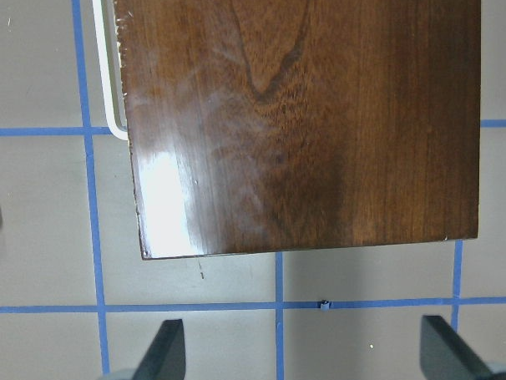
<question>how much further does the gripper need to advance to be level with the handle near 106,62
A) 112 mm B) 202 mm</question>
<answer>B</answer>
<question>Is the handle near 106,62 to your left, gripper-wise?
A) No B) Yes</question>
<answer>B</answer>
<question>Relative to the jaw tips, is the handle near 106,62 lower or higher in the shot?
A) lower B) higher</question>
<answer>B</answer>
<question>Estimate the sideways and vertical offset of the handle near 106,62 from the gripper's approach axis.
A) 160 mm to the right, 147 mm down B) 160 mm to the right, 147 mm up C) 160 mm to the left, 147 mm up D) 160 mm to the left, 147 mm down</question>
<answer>C</answer>
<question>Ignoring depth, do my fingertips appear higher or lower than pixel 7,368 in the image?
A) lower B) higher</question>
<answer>B</answer>
